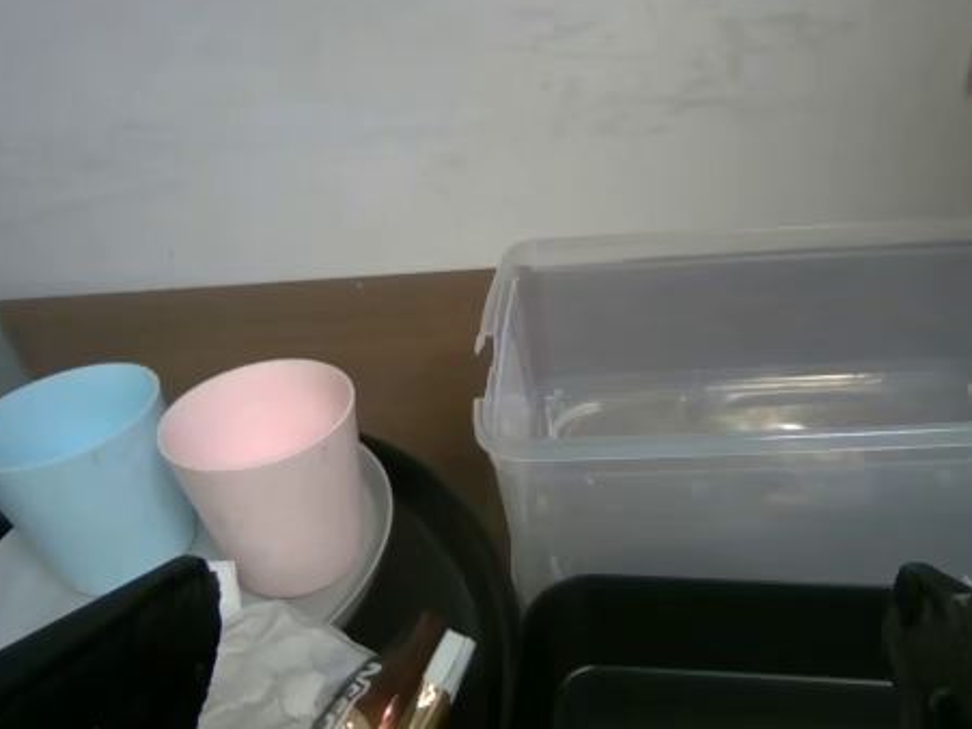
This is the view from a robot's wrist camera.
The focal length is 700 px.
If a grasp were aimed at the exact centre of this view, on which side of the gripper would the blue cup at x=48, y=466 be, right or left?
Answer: Left.
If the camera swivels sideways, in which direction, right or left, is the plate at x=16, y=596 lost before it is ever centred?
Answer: Right.
